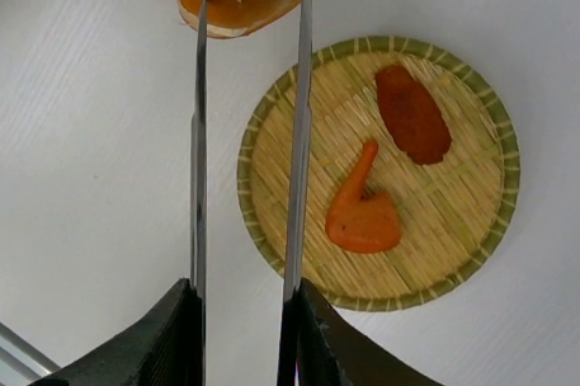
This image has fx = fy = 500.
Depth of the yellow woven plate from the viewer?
0.325 m.
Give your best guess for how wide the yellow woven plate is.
0.130 m.
